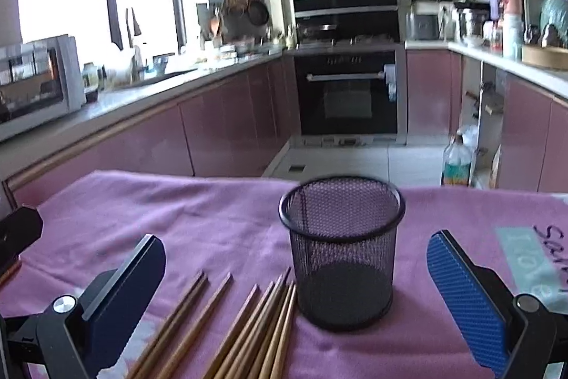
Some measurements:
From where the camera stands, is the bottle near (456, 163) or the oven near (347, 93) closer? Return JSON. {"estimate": "bottle"}
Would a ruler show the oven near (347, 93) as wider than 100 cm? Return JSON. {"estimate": false}
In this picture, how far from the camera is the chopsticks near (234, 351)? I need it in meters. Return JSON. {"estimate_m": 0.202}
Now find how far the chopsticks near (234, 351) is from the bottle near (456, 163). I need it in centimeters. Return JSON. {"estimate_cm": 168.7}
